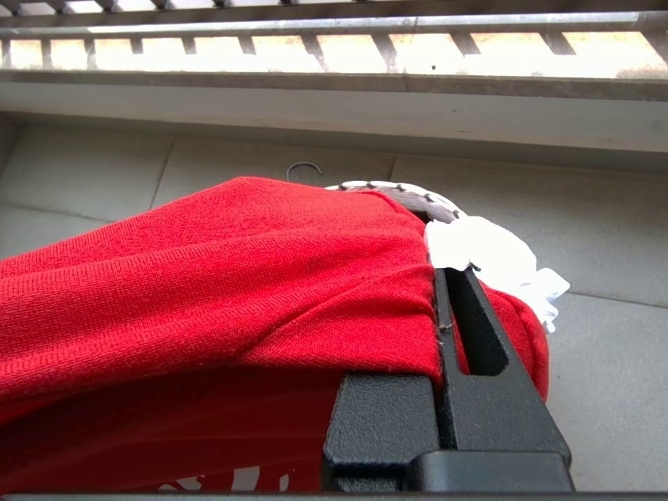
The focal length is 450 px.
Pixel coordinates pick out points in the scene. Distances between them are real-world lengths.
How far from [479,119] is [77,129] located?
3.880 feet

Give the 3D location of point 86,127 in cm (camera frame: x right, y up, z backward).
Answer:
(-70.1, 35.1, -135.4)

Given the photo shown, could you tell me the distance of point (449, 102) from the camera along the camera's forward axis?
2.427ft

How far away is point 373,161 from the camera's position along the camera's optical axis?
99.0 cm

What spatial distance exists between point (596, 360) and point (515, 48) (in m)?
0.522

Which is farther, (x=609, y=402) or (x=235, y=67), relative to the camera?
(x=235, y=67)

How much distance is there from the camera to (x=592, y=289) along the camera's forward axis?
753mm

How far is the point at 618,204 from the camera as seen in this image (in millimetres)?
774

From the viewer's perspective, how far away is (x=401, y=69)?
68.5cm

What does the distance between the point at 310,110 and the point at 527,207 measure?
46.0 centimetres

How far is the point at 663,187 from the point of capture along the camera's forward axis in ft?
2.465

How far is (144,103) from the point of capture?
41.68 inches

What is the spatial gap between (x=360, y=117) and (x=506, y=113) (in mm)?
272

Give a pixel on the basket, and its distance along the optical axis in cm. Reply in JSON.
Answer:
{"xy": [410, 195], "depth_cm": 55.3}

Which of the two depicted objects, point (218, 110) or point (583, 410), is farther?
point (218, 110)

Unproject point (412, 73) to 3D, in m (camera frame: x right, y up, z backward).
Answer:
(0.120, 0.271, -0.677)

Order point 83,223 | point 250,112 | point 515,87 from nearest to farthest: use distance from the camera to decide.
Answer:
1. point 515,87
2. point 250,112
3. point 83,223

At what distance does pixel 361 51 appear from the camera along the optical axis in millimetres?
723
